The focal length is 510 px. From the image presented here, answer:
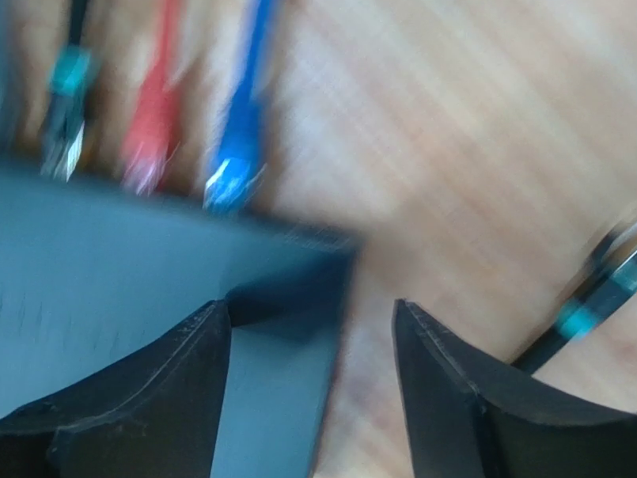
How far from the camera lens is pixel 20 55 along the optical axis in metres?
0.174

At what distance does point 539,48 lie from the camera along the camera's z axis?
0.140 metres

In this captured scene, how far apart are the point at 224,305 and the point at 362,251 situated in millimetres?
49

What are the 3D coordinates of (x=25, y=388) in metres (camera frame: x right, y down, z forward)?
(-0.102, 0.052, 0.175)

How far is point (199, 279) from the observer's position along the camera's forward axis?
153 millimetres

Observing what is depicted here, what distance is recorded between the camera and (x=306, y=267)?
5.74 inches

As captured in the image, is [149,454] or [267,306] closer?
[149,454]

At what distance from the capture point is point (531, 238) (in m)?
0.153

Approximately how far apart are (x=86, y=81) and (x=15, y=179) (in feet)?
0.126

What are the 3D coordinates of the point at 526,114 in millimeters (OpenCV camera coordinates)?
(59, -35, 145)

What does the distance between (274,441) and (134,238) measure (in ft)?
0.258

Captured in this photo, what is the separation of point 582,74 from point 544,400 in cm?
10.2

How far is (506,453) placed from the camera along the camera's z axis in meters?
0.060

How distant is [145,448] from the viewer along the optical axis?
7.5 cm

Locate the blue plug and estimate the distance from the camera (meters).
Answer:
(231, 172), 0.151 meters

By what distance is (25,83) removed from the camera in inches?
6.93

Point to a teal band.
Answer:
[578,320]

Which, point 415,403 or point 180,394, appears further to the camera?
point 415,403

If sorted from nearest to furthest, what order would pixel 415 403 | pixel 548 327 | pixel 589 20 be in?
1. pixel 415 403
2. pixel 589 20
3. pixel 548 327
